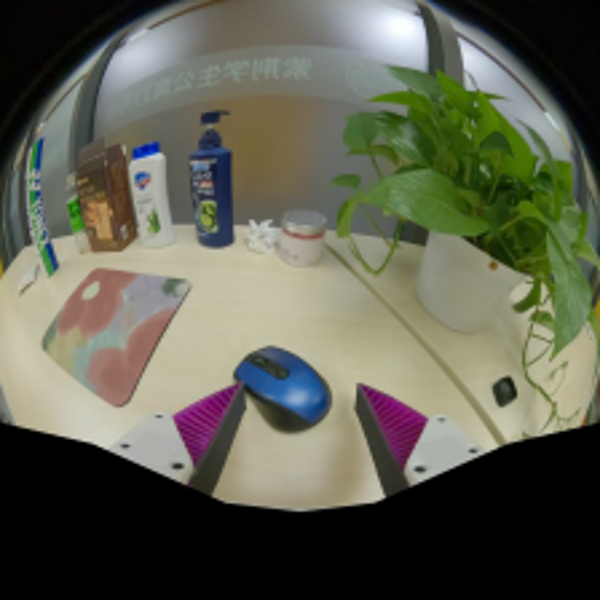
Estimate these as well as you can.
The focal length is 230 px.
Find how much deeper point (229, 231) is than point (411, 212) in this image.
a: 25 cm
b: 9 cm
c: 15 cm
a
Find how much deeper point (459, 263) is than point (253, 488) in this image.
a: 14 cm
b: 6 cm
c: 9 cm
c
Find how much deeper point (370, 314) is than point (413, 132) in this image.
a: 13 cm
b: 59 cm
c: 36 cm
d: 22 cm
a
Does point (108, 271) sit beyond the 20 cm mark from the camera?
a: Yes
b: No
a
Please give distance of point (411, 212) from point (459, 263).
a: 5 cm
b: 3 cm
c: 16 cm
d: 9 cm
c
